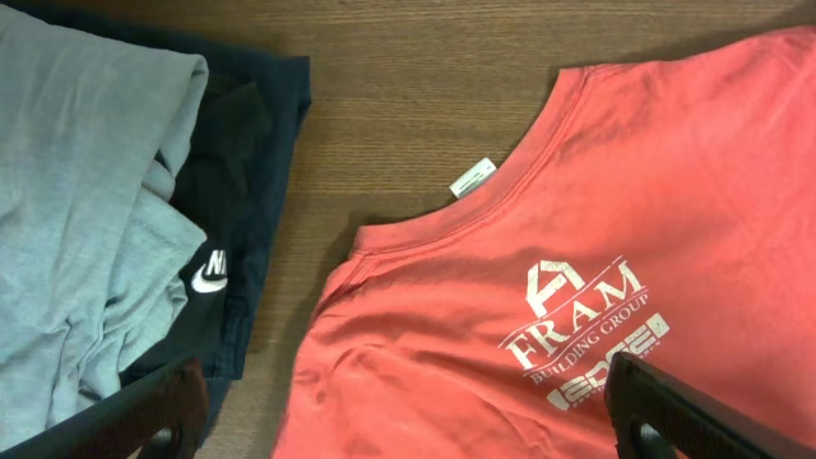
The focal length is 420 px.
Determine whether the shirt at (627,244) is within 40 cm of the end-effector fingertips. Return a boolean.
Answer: True
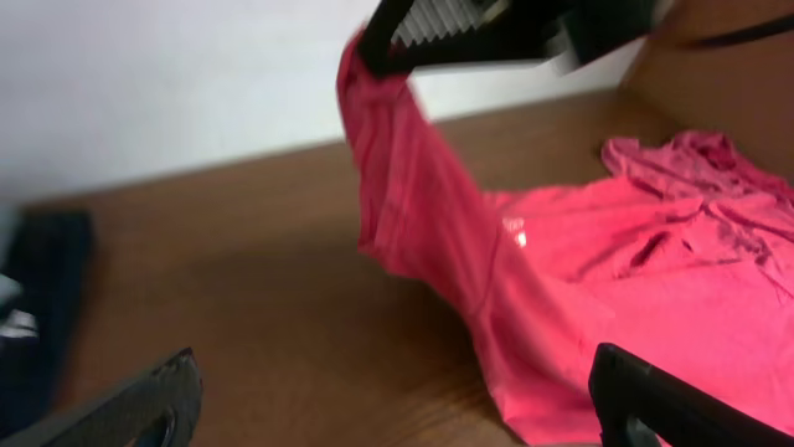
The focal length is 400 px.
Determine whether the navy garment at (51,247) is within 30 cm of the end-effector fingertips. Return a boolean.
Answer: False
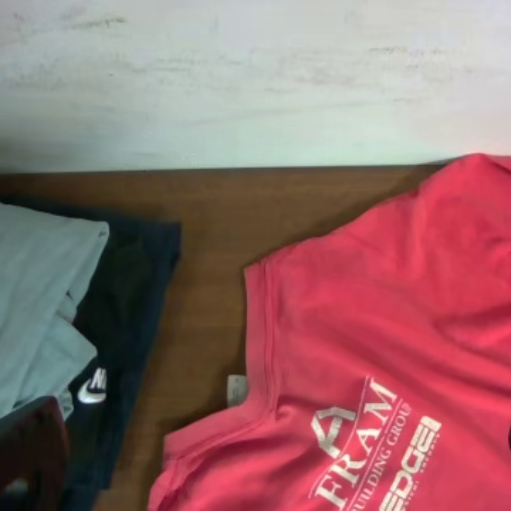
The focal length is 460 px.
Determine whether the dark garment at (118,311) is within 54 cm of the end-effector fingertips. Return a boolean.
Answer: True
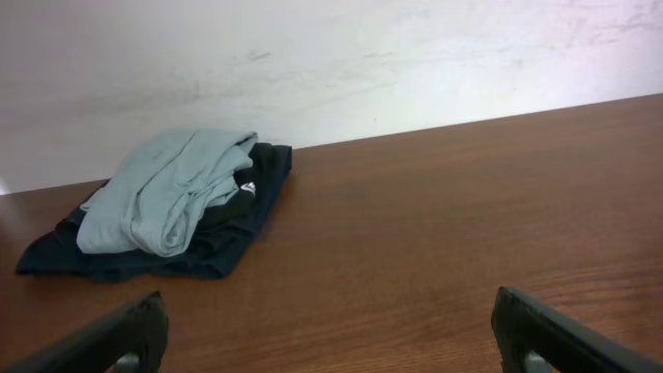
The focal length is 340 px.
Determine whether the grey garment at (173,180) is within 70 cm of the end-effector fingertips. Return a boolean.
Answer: True
